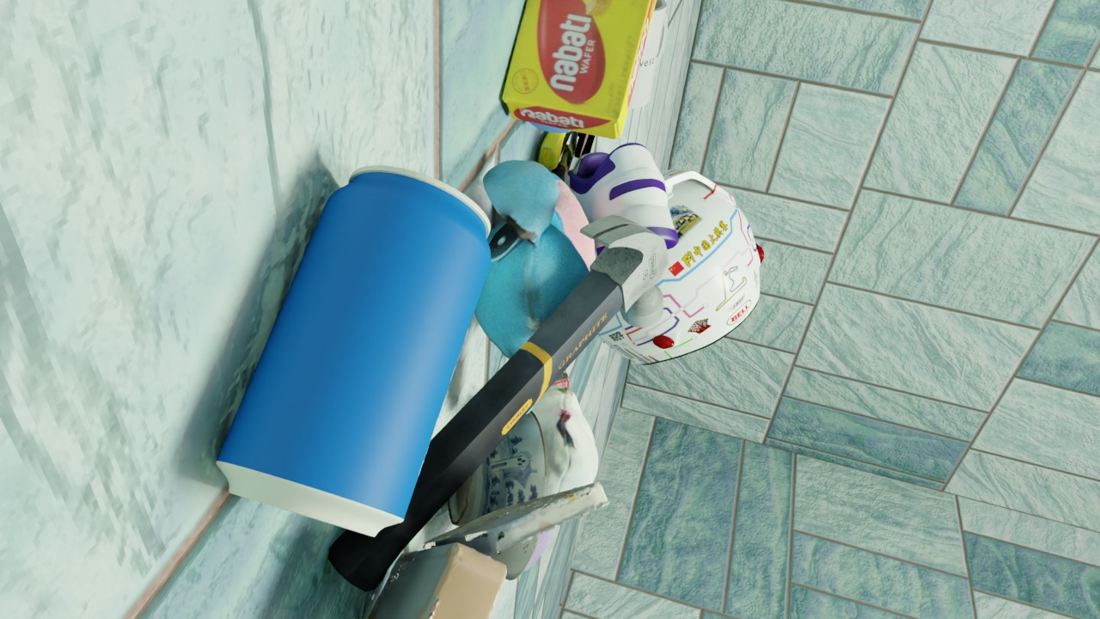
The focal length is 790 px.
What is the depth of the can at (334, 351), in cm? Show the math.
Edges: (418, 173), (301, 515)
Actual size ≈ 15.7 cm
Apparent size = √((418 - 301)² + (515 - 173)²) = 361 px
Distance = focal length × actual size / apparent size = 790 × 15.7 / 361 = 34.4 cm
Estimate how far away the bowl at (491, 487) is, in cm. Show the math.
Edges: (538, 422), (450, 521)
Actual size ≈ 11.7 cm
Apparent size = √((538 - 450)² + (521 - 422)²) = 132 px
Distance = focal length × actual size / apparent size = 790 × 11.7 / 132 = 70.0 cm
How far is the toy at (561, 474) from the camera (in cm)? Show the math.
Edges: (557, 384), (514, 578)
Actual size ≈ 19.8 cm
Apparent size = √((557 - 514)² + (578 - 384)²) = 199 px
Distance = focal length × actual size / apparent size = 790 × 19.8 / 199 = 78.6 cm
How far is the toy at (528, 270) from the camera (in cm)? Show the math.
Edges: (520, 159), (508, 358)
Actual size ≈ 16.5 cm
Apparent size = √((520 - 508)² + (358 - 159)²) = 199 px
Distance = focal length × actual size / apparent size = 790 × 16.5 / 199 = 65.5 cm
